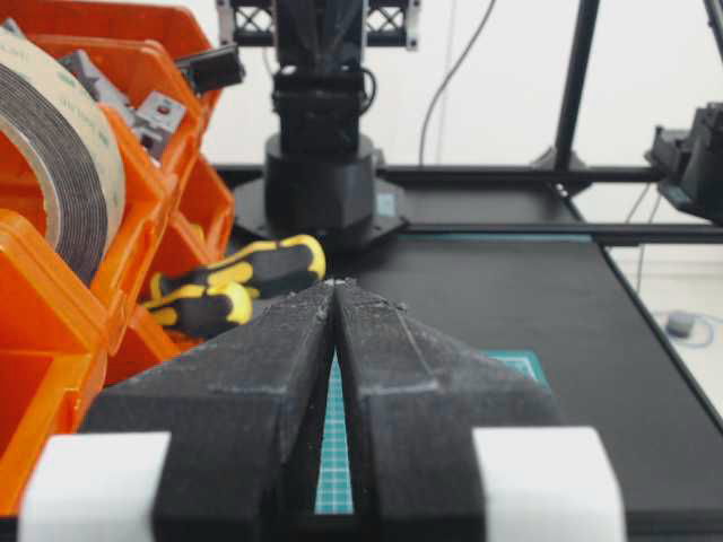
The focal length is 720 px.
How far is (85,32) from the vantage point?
1.521 ft

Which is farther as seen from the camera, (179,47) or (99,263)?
(179,47)

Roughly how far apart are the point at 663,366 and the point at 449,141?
1432mm

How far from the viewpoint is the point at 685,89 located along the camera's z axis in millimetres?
1939

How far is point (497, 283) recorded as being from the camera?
28.51 inches

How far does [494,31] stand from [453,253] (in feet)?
4.084

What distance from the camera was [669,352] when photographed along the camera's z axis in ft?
2.085

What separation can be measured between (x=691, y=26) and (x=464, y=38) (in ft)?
1.981

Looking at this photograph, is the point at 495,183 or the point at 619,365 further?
the point at 495,183

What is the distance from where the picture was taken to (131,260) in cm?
26.9

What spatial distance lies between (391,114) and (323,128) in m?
1.168

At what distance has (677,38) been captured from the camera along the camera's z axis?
6.142 ft

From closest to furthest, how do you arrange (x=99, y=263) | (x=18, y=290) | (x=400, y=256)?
(x=18, y=290) < (x=99, y=263) < (x=400, y=256)

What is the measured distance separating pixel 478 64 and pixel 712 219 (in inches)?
45.51

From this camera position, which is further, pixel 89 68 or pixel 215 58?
pixel 215 58

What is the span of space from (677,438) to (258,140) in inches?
61.68

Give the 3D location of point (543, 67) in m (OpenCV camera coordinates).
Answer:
(0.517, -0.526, 1.892)

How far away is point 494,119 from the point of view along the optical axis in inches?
76.95

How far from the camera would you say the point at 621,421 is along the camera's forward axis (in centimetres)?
55.7

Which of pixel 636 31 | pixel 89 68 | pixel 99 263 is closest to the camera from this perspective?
pixel 99 263

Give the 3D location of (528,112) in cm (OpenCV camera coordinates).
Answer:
(49.0, -41.9, 195.1)

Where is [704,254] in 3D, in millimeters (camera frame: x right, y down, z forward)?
(1101, -37, 2211)

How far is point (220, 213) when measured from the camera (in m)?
0.508
